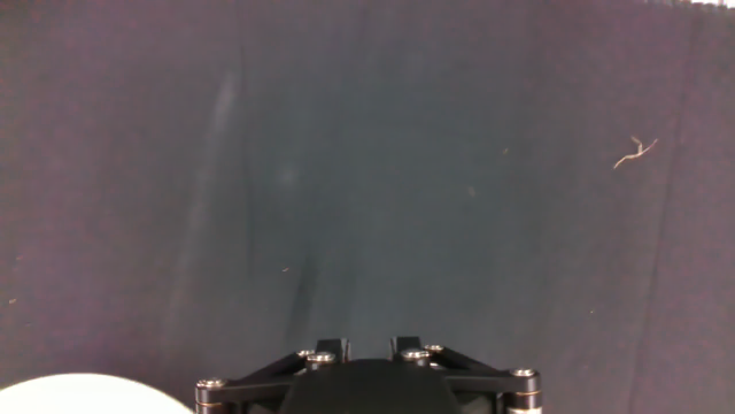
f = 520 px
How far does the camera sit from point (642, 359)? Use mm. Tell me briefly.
Point (642, 359) sits about 313 millimetres away.

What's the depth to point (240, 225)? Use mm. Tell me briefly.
316 millimetres.

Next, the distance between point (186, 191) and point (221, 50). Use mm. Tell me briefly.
Straight line: 91 millimetres.

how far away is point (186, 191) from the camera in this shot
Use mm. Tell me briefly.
The depth is 317 millimetres.

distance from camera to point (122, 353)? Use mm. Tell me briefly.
Depth: 307 millimetres.

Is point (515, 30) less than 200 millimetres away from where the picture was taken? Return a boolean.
false

